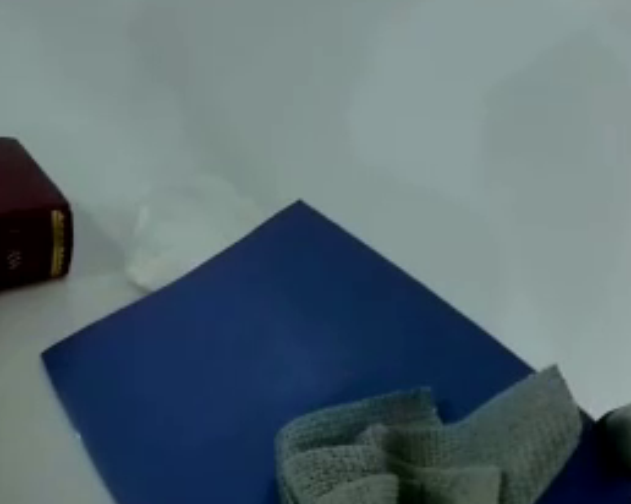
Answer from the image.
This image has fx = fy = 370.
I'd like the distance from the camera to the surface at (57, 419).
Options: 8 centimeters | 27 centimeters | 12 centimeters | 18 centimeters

12 centimeters

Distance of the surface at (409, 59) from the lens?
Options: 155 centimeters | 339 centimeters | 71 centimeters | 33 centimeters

33 centimeters

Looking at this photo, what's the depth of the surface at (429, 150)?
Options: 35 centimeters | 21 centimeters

35 centimeters

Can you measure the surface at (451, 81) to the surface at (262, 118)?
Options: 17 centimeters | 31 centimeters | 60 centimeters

17 centimeters

